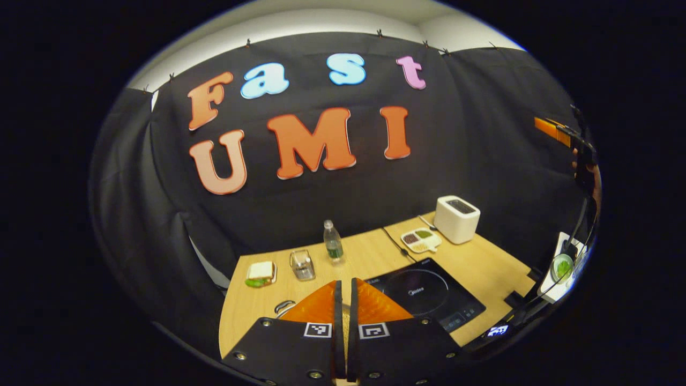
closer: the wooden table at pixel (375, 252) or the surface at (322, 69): the surface at (322, 69)
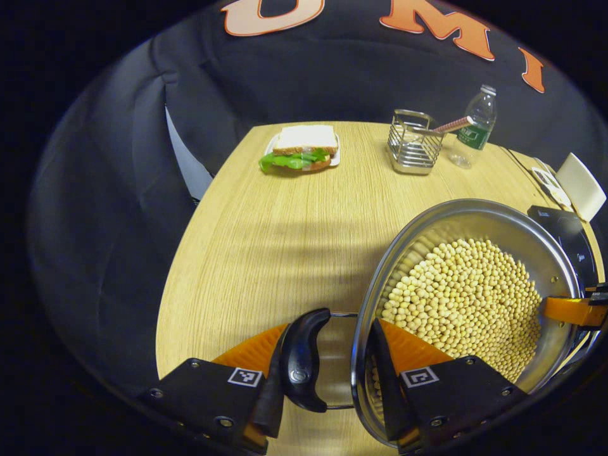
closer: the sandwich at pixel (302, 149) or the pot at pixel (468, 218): the pot
